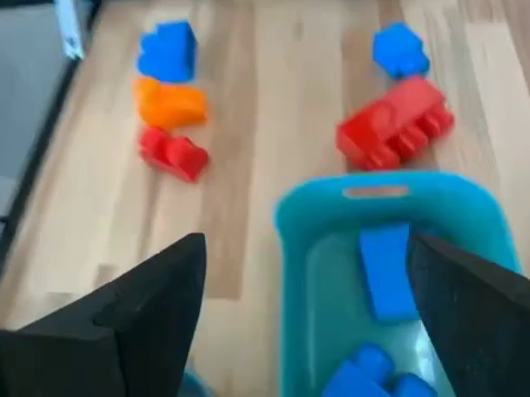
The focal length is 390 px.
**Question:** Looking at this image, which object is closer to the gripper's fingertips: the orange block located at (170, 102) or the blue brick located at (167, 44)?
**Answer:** orange block

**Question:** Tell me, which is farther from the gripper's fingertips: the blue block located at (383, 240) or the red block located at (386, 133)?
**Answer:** red block

